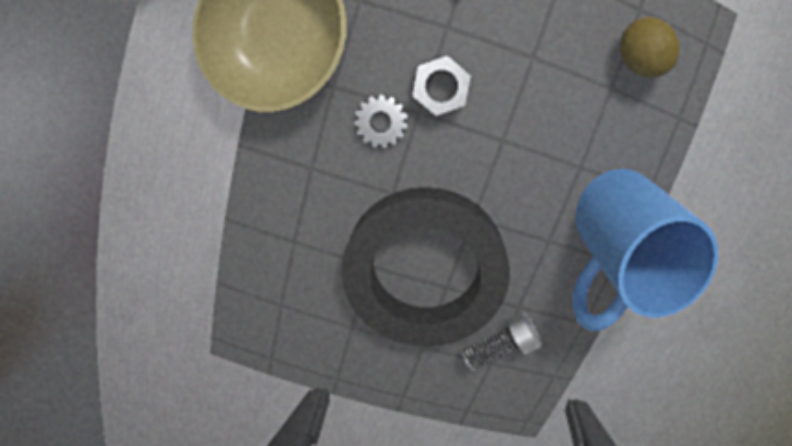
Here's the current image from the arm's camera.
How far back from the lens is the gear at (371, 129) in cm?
about 30.3 cm
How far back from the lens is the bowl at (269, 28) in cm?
about 28.4 cm
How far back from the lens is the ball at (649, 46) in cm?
about 26.0 cm
